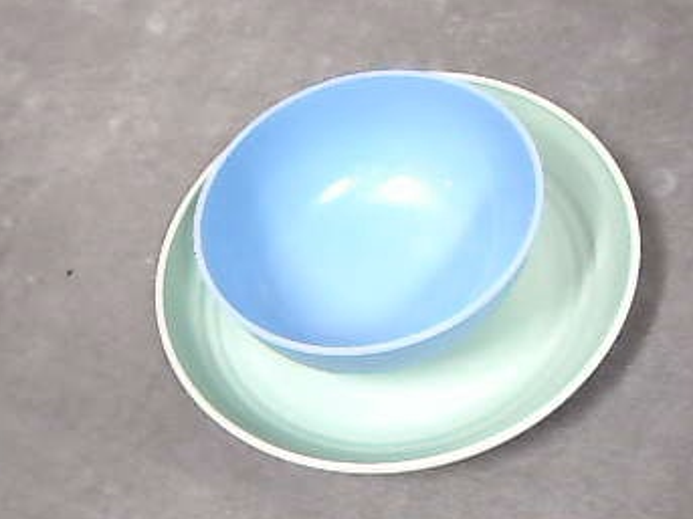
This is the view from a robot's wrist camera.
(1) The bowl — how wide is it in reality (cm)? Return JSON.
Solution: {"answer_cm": 13.2}
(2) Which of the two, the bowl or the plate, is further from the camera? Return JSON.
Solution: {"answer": "bowl"}
